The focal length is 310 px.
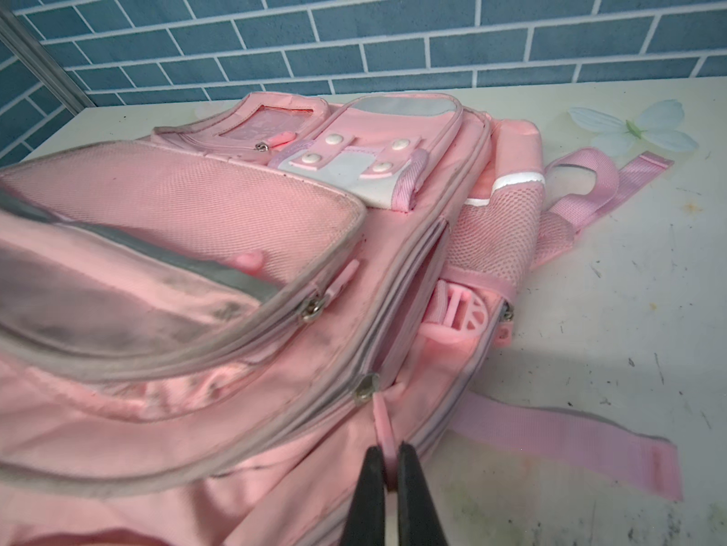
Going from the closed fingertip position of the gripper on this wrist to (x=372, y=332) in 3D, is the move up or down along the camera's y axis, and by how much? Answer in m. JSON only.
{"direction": "up", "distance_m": 0.030}

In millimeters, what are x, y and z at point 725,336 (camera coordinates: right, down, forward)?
(236, 39, 181)

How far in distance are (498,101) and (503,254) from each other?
0.286 meters

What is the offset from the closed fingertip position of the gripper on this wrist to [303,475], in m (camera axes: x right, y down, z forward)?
(-0.029, 0.016, 0.020)

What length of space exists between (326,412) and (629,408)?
18.8cm

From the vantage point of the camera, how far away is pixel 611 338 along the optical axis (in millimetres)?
197

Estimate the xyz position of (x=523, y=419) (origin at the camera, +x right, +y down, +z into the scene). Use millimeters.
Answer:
(102, 86, 184)

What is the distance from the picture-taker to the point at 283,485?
110 millimetres

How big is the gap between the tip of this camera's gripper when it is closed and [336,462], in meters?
0.033

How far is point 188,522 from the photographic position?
9.9cm

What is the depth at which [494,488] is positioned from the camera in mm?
168

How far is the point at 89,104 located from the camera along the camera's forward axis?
676mm

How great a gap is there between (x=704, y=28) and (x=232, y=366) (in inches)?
20.29

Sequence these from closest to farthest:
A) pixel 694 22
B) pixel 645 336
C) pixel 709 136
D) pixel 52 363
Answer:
pixel 52 363, pixel 645 336, pixel 709 136, pixel 694 22

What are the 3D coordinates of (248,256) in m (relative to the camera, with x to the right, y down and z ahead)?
(-0.053, -0.007, 0.149)

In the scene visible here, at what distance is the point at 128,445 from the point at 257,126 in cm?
32.7

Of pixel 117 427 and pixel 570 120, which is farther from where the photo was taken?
pixel 570 120

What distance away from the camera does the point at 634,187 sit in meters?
0.261

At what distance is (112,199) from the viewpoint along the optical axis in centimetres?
20.2

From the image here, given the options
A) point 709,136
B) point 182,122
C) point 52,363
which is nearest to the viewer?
point 52,363

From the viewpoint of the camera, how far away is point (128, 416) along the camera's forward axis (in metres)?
0.105

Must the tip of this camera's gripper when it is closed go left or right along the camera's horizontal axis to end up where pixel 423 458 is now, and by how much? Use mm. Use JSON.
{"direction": "right", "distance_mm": 21}

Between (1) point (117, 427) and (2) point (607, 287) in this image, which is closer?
(1) point (117, 427)

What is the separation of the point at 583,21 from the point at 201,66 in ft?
1.819

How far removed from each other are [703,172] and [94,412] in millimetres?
437

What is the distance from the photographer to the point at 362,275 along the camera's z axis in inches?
5.90

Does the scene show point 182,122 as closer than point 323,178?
No
